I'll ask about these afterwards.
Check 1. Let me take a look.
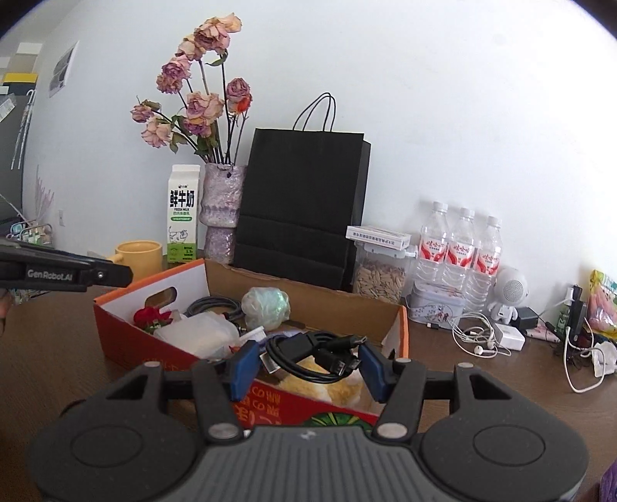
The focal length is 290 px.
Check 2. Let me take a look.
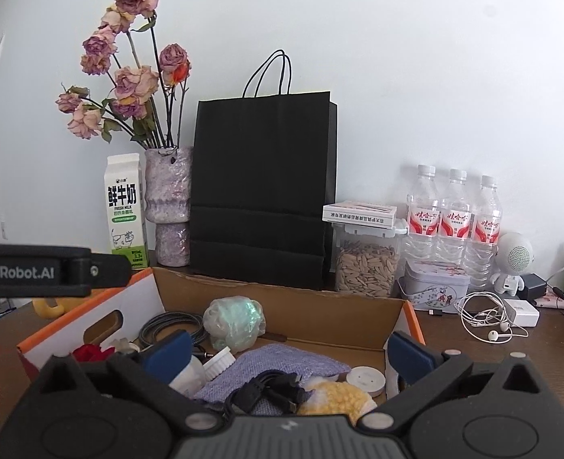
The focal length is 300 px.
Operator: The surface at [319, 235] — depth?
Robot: 0.471 m
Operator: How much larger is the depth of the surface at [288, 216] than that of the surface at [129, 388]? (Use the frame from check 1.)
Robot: 0.501 m
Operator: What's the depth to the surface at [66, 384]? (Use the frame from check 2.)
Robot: 0.062 m
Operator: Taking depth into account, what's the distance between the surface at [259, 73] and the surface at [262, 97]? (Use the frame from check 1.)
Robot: 0.077 m
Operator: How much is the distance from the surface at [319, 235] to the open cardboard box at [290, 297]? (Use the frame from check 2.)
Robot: 0.163 m
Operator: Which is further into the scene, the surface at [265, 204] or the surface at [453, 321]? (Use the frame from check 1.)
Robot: The surface at [265, 204]
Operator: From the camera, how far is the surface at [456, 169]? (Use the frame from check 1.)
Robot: 0.528 m
